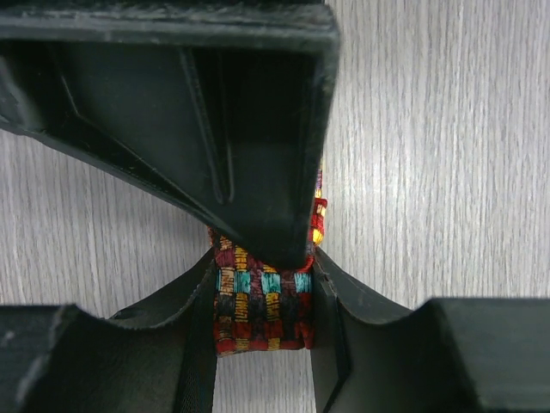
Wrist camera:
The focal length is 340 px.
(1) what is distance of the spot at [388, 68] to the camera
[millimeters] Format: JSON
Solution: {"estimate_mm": 146}
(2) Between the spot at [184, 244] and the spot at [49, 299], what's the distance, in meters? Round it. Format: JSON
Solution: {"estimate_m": 0.07}
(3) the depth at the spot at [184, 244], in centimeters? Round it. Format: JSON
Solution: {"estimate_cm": 15}
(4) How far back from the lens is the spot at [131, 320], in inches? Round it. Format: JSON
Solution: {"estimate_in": 3}
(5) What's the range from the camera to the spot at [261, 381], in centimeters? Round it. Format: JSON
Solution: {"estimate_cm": 16}
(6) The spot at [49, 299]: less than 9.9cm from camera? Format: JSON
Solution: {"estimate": false}
